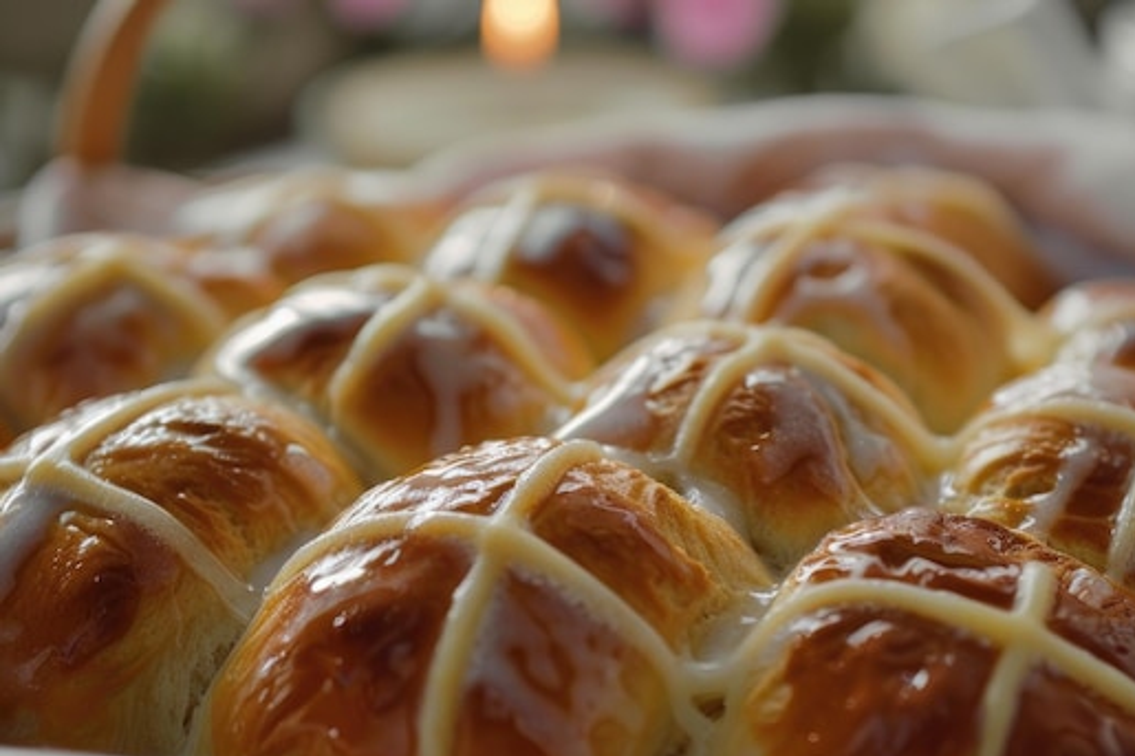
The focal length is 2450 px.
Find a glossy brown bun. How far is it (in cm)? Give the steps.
Location: (492, 651)
Opposite edges: (206, 713), (765, 589)
Apparent span = √((765 - 206)² + (713 - 589)²) = 573 px
True span ≈ 8.0 cm
Distance from the camera = focal length · true span / apparent span = 2450 · 8.0 / 573 = 34.2 cm
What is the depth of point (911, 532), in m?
0.356
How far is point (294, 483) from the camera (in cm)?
38.5
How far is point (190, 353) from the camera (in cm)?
44.5
